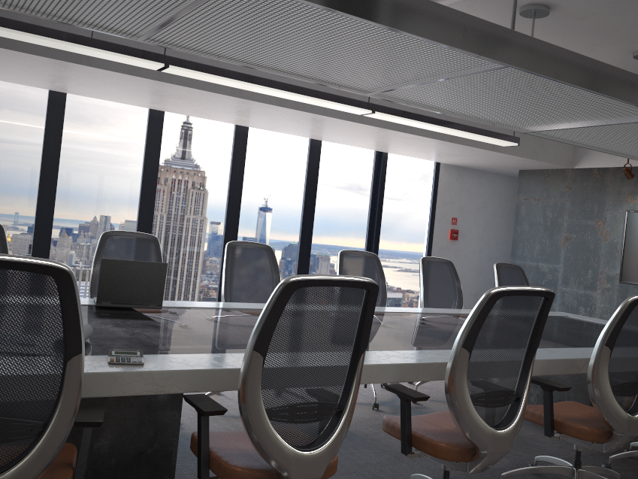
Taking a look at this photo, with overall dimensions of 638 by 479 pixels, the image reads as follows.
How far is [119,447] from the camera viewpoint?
3003 millimetres

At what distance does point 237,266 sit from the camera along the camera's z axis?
4972 millimetres

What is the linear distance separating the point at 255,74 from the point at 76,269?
10.4 ft

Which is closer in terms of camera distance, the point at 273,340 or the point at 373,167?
the point at 273,340

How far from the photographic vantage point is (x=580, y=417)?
11.7ft

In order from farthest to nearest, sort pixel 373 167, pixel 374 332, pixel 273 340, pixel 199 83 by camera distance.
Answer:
pixel 373 167, pixel 199 83, pixel 374 332, pixel 273 340

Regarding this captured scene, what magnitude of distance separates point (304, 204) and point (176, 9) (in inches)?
243

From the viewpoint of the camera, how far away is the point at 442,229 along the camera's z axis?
10.6m

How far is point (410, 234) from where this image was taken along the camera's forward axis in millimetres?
10340

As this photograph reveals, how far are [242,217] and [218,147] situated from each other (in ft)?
3.20

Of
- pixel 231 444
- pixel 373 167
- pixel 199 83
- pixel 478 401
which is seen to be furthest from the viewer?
pixel 373 167

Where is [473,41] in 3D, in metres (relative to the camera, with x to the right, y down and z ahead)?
(0.80, -1.02, 3.40)

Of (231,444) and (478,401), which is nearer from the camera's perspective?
(231,444)

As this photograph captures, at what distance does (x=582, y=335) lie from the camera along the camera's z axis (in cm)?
471

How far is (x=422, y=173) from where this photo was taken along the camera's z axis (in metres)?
10.4

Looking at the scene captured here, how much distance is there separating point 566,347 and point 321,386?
7.22 feet

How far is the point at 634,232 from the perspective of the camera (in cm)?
837

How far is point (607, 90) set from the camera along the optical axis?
400 cm

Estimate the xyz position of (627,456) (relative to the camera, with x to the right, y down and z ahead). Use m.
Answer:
(1.89, 1.33, 4.09)

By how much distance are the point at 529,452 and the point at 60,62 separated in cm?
492

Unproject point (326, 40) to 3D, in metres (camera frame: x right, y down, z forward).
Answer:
(0.04, -1.06, 3.53)

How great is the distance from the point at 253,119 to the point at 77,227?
7.90 feet
